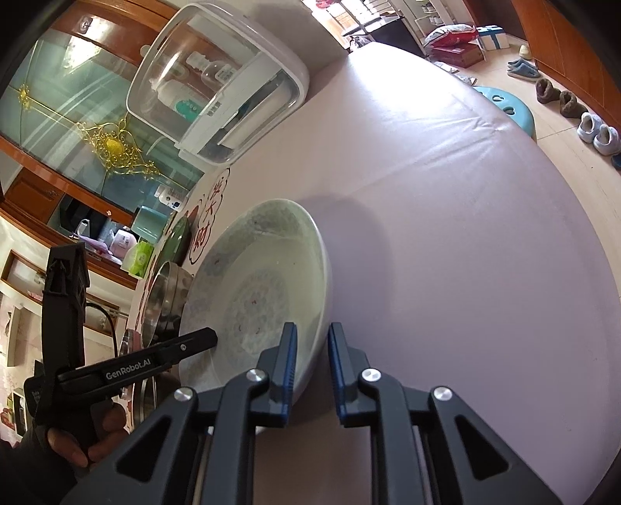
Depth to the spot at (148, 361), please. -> 11.4 centimetres.
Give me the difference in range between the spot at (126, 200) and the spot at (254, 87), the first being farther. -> 43.7 centimetres.
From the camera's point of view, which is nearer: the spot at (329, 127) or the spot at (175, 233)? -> The spot at (329, 127).
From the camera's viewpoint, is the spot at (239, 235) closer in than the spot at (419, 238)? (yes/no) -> No.
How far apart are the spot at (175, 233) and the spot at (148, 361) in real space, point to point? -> 43.2 centimetres.
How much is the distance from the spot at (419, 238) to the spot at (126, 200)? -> 102.4 centimetres.
